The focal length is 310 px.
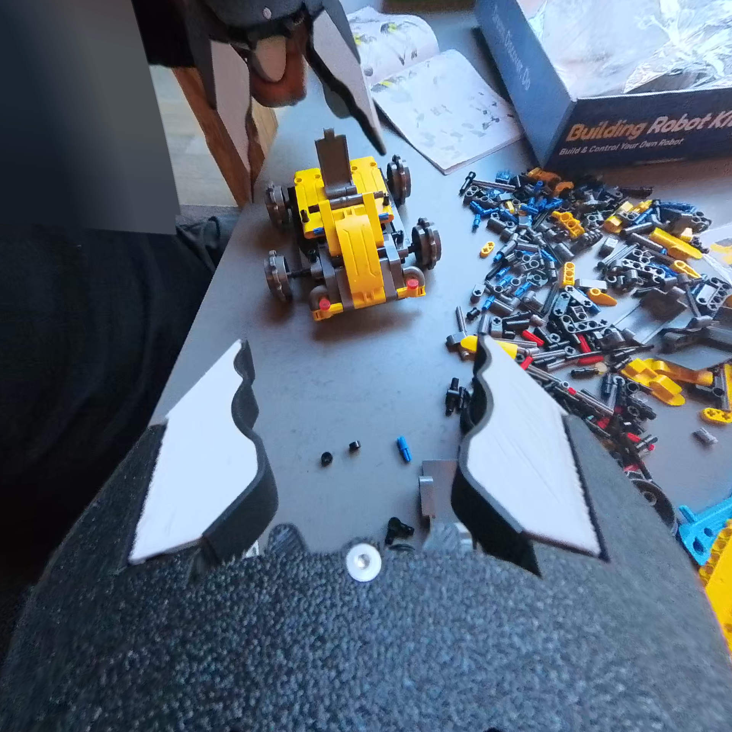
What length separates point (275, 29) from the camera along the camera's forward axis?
0.23 m

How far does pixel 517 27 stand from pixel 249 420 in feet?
1.49

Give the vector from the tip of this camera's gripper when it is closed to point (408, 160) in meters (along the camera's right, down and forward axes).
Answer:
(0.044, -0.201, 0.168)

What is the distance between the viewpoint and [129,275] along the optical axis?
0.27m

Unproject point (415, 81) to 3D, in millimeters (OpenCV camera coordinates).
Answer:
(57, -328, 353)

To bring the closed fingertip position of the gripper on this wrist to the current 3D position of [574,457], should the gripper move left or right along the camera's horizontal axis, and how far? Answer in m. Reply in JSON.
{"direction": "right", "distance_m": 0.052}

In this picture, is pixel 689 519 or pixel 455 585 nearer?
pixel 455 585

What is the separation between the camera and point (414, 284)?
0.721 feet

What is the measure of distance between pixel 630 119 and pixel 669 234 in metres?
0.10

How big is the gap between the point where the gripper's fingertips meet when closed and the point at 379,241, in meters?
0.10

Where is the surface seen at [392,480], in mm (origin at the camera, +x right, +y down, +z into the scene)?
(17, 73, 197)

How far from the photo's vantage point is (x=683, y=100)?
0.783 feet

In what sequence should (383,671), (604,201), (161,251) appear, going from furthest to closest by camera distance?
(161,251) → (604,201) → (383,671)

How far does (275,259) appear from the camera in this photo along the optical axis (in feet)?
0.77

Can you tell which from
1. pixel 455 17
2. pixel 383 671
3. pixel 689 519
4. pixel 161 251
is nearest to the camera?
pixel 383 671

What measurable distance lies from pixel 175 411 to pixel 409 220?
0.872 feet

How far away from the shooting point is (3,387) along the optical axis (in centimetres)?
19.7

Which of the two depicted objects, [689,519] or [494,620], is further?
[689,519]

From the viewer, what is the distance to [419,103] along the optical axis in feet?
1.13

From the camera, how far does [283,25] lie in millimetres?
228

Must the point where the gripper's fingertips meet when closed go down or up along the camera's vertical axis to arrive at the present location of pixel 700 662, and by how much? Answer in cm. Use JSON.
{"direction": "down", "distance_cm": 5.7}

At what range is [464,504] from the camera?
0.239 ft

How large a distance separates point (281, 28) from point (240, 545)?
1.106 feet

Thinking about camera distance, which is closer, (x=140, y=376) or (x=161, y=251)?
(x=140, y=376)

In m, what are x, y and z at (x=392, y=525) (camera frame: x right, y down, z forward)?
(0.015, 0.094, 0.180)

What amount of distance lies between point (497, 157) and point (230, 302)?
0.981 ft

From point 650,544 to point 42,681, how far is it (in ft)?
0.33
